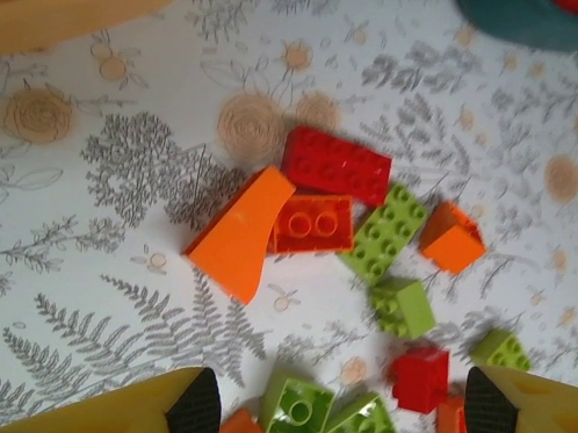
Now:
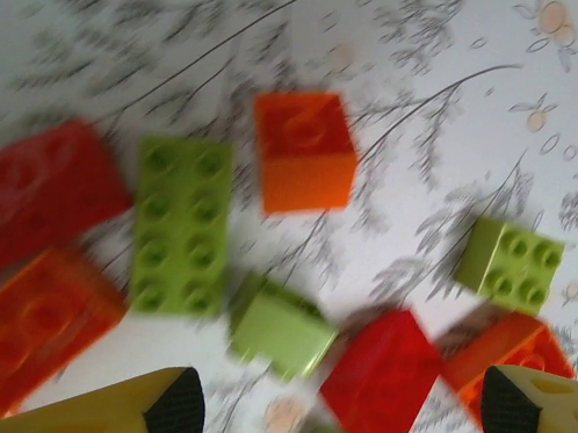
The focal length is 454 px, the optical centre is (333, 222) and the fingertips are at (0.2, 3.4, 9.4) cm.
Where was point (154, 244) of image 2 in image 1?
[375, 229]
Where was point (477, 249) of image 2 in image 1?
[486, 344]
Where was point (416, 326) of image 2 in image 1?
[446, 364]
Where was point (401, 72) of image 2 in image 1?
[495, 235]
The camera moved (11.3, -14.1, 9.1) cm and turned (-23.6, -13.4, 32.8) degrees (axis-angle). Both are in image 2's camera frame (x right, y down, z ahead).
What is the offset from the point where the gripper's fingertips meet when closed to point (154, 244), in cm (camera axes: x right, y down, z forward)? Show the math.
Match in image 1: (375, 229)
Lens distortion: small
Without the rotation = (375, 229) rotated by (23.6, 13.4, -32.8) degrees = (430, -25)
Parallax in x = 430 - 154 = 276 px
Pixels from centre = 430 - 333 = 97 px
Depth = (focal length * move right - pixels from centre * move ahead) / parallax = (454 * 11.3 - 97 * 9.1) / 276 = (5130.2 - 882.7) / 276 = 4247.5 / 276 = 15.4 cm
Right of the camera = (x - centre x) * depth / focal length = (154 - 333) * 15.4 / 454 = -6.1 cm
Down from the camera = (y - centre y) * depth / focal length = (244 - 222) * 15.4 / 454 = 0.7 cm
Offset = (right, down, depth) - fingertips = (-6.1, 0.7, 15.4) - (0.2, 3.4, 9.4) = (-6.3, -2.7, 6.0) cm
Between the fingers? no
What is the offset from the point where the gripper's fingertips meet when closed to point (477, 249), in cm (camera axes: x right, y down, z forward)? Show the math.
Match in image 1: (486, 344)
Lens distortion: small
Without the rotation = (486, 344) rotated by (23.6, 13.4, -32.8) degrees = (610, 16)
Parallax in y = 16 - 249 = -233 px
Pixels from centre = 16 - 222 = -206 px
Depth = (focal length * move down - pixels from centre * move ahead) / parallax = (454 * (-14.1) - (-206) * 9.1) / (-233) = (-6401.4 - (-1874.6)) / (-233) = -4526.8 / (-233) = 19.4 cm
Right of the camera = (x - centre x) * depth / focal length = (477 - 333) * 19.4 / 454 = 6.2 cm
Down from the camera = (y - centre y) * depth / focal length = (249 - 222) * 19.4 / 454 = 1.2 cm
Offset = (right, down, depth) - fingertips = (6.2, 1.2, 19.4) - (0.2, 3.4, 9.4) = (6.0, -2.2, 10.0) cm
Between the fingers? no
